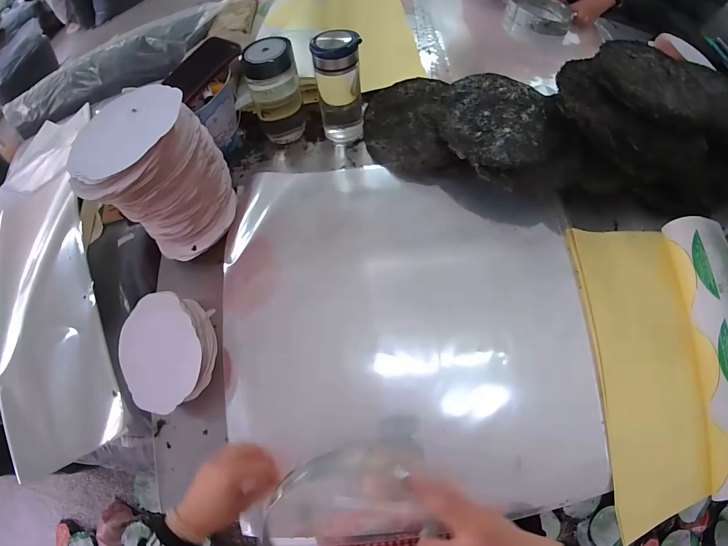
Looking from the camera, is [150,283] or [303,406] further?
[150,283]

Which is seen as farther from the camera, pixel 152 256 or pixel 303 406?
pixel 152 256

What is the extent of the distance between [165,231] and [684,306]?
80.5cm

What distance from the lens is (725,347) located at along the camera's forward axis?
389 mm

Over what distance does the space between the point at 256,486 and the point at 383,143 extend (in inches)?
20.67

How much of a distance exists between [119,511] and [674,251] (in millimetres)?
1965

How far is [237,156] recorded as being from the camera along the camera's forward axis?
0.633 meters

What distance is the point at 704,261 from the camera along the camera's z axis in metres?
0.441

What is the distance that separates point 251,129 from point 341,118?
0.625 feet

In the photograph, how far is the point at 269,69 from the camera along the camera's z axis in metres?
0.490

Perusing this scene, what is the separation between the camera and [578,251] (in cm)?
50.5

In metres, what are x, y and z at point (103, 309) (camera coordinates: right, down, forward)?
(-0.442, 0.045, 0.528)

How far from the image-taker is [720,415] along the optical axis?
0.367 metres

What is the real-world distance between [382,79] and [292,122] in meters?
0.291

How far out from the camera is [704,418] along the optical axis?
1.268 ft

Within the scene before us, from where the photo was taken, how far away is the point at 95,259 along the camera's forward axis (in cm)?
56.3

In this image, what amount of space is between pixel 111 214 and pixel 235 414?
17.57 inches

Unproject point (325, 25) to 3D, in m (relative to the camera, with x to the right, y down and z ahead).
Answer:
(-0.113, -0.629, 0.810)

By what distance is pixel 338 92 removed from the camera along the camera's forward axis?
504 millimetres

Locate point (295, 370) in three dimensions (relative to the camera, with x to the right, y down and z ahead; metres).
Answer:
(-0.094, 0.128, 0.494)
